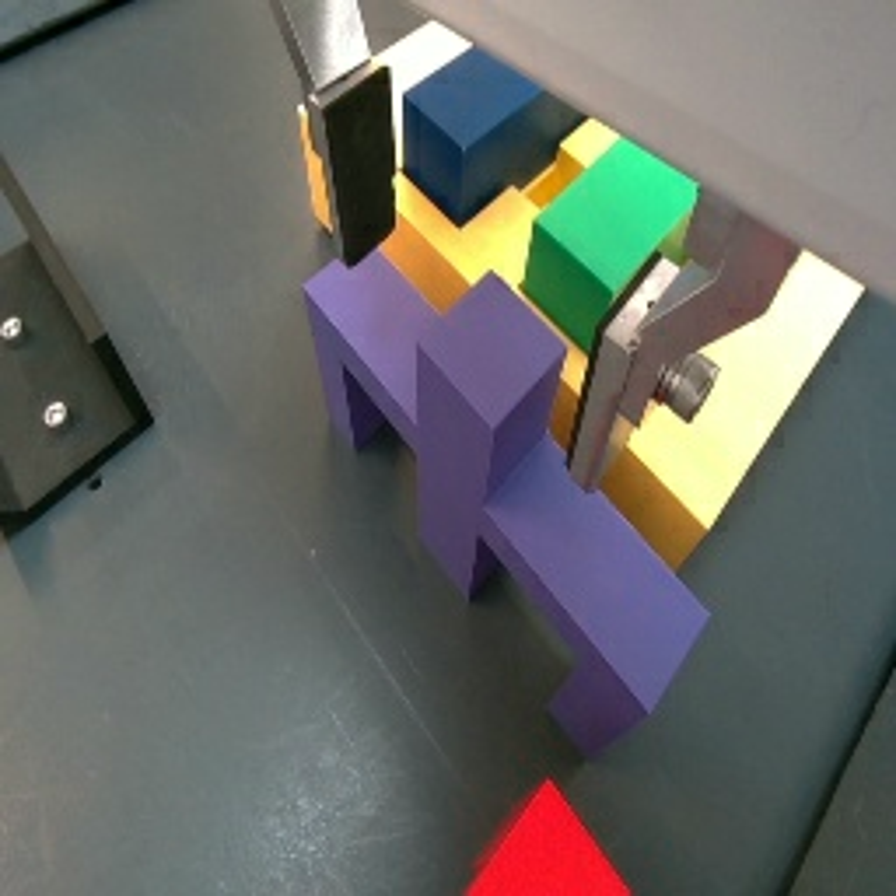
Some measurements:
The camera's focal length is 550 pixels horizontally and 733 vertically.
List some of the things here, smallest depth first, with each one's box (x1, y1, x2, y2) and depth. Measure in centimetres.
- red block: [469, 780, 630, 896], 13.0 cm
- purple block: [416, 273, 564, 595], 14.5 cm
- purple block: [483, 438, 707, 756], 15.4 cm
- yellow block: [606, 252, 861, 567], 18.7 cm
- purple block: [304, 252, 438, 448], 19.4 cm
- green block: [522, 140, 696, 350], 19.5 cm
- blue block: [402, 49, 584, 224], 21.5 cm
- yellow block: [382, 175, 588, 441], 22.8 cm
- black metal bracket: [0, 154, 150, 536], 25.1 cm
- yellow block: [525, 119, 620, 206], 25.7 cm

